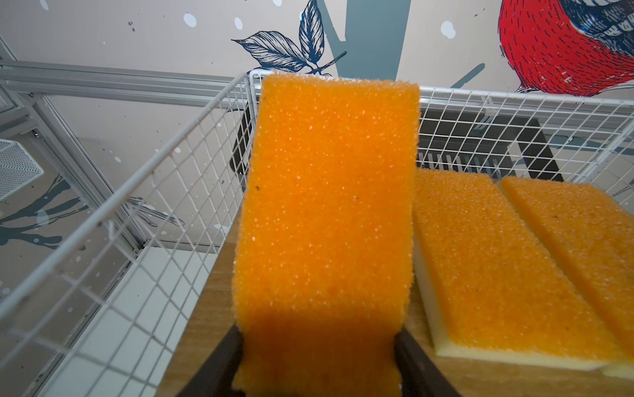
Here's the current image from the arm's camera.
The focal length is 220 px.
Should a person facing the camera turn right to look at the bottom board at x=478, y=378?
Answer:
no
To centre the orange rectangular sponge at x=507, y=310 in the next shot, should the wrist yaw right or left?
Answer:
right
